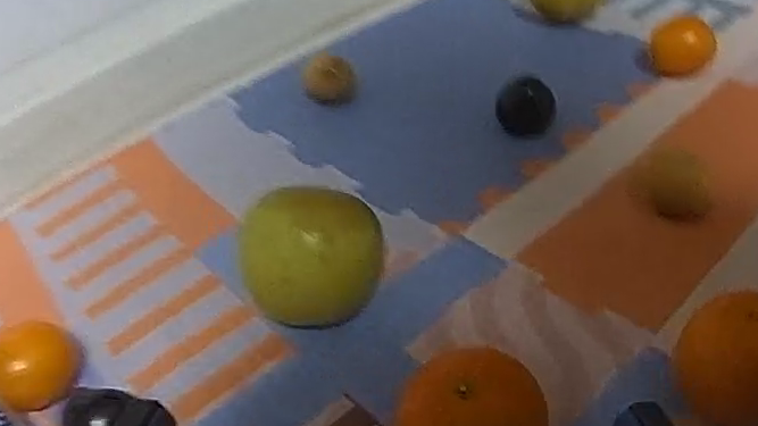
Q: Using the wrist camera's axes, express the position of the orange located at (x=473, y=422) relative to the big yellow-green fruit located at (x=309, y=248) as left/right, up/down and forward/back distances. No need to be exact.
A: Right 0.05 m, down 0.04 m, back 0.05 m.
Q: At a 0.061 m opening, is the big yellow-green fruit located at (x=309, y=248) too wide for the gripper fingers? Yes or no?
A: No.
